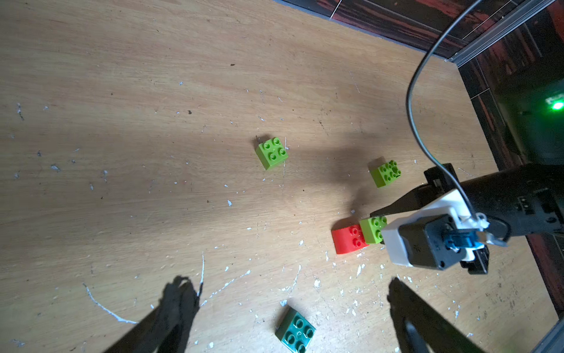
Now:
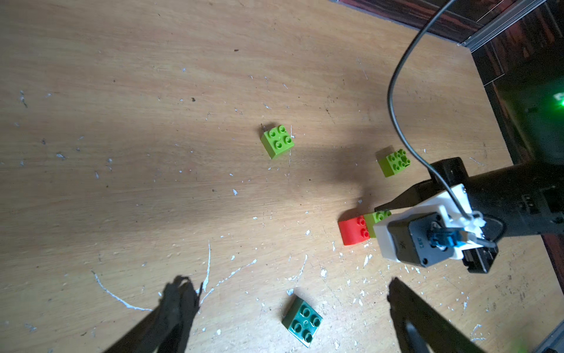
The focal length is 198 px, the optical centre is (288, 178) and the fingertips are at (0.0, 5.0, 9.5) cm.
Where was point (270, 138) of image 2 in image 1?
[265, 150]
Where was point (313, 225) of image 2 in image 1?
[306, 235]
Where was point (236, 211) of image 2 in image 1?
[231, 222]
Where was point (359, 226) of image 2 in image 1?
[352, 235]
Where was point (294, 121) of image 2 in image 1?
[288, 133]
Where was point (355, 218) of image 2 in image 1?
[348, 228]
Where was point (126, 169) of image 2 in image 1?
[121, 180]
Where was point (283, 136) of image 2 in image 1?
[278, 148]
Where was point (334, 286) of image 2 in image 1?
[327, 296]
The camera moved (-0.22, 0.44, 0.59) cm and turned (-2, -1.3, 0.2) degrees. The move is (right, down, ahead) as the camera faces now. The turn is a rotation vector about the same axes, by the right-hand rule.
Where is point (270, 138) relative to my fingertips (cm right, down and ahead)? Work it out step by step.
In image 1: (265, 150)
Lens distortion: small
Corrected for the turn = (265, 150) rotated by (2, 1.3, -0.2) degrees = (269, 143)
Shift in y = 143 - 138 = 5 px, too small to triangulate
Depth by eye ≈ 26.0 cm
Right of the camera ≈ -2.3 cm
Down from the camera ≈ -5.0 cm
Offset = (right, down, depth) - fingertips = (-2.3, -5.0, 26.0) - (0.0, 5.0, 9.5) = (-2.3, -10.0, 16.5) cm
Is that point where the fingertips would close? no
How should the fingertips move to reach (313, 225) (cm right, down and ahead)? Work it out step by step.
In image 1: (306, 235)
Lens distortion: small
Corrected for the turn = (306, 235) rotated by (2, 1.3, -0.2) degrees = (311, 228)
Shift in y = 228 - 225 = 3 px, too small to triangulate
Depth by eye ≈ 27.3 cm
Right of the camera ≈ 3.4 cm
Down from the camera ≈ 6.1 cm
Offset = (right, down, depth) - fingertips = (3.4, 6.1, 27.3) - (0.0, 5.0, 9.5) = (3.4, 1.1, 17.8) cm
Is that point where the fingertips would close? no
